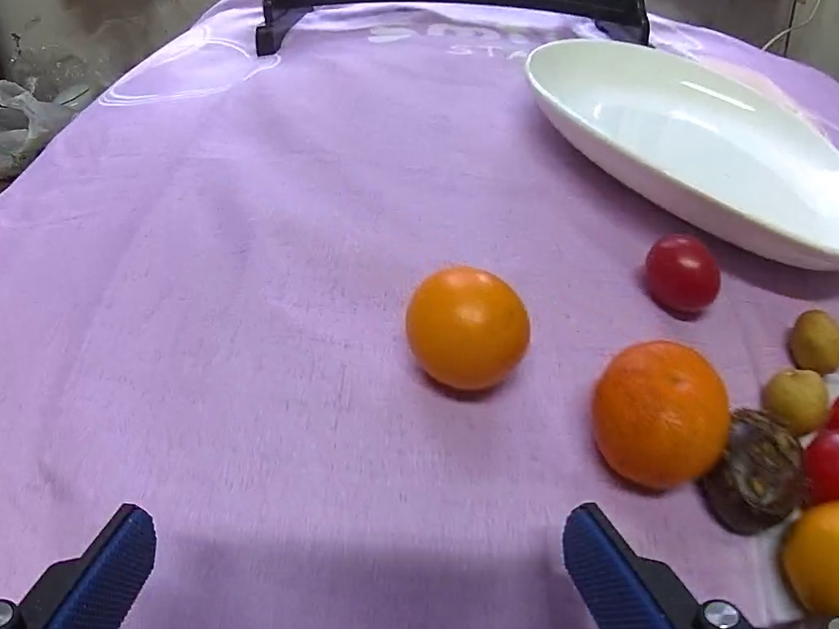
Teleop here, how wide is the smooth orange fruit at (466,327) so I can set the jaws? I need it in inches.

about 1.5 inches

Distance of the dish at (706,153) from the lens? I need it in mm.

about 234 millimeters

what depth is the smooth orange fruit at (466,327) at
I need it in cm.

about 13.8 centimeters

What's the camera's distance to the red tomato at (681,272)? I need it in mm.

about 156 millimeters

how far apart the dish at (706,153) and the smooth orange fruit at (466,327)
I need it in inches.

about 9.6 inches

